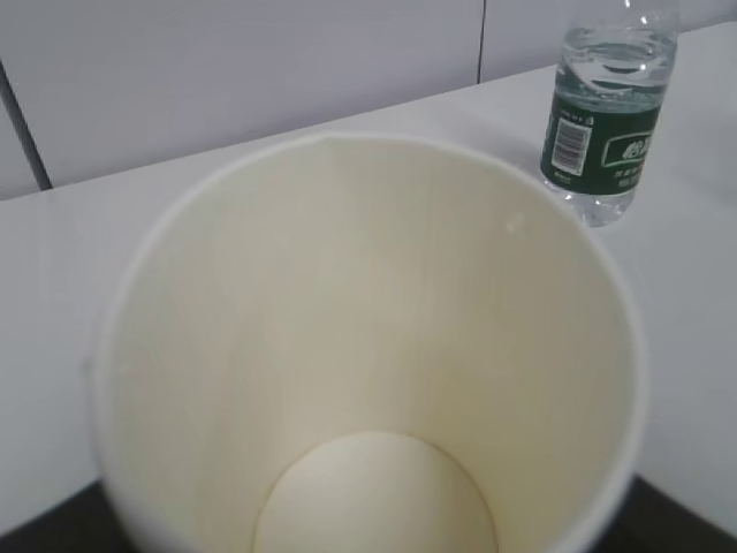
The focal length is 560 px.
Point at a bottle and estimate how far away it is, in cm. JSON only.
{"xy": [617, 58], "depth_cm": 29.8}
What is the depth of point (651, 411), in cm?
24.2
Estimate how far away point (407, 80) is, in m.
0.513
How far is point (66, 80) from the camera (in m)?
0.380
